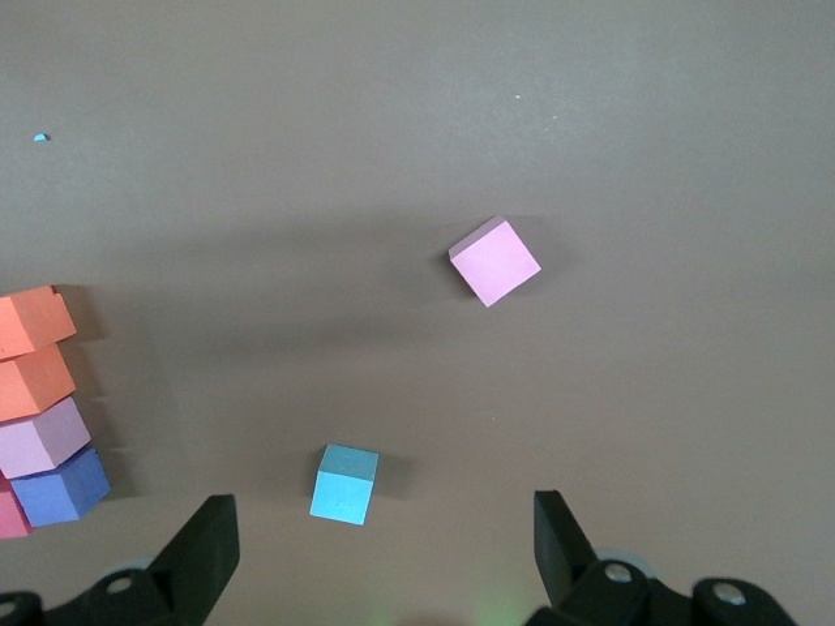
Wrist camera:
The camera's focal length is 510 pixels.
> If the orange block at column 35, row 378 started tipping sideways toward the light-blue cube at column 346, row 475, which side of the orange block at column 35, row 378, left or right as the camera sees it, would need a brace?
right
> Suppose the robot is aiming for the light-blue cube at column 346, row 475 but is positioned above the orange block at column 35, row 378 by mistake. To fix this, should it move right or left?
right
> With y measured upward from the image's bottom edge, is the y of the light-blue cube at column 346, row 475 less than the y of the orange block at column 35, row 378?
yes
